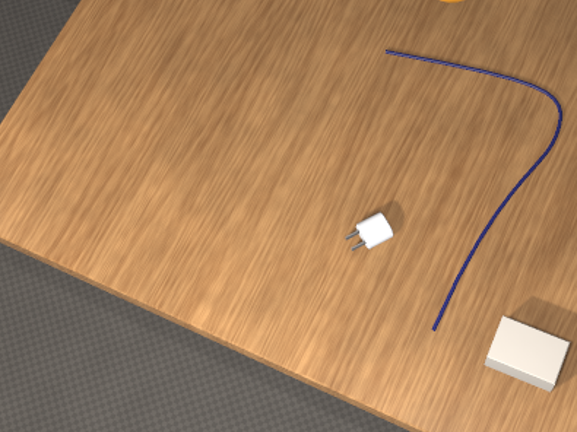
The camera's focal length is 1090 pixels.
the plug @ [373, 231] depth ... 1.060 m
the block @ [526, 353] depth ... 0.991 m
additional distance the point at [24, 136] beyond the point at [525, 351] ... 0.161 m
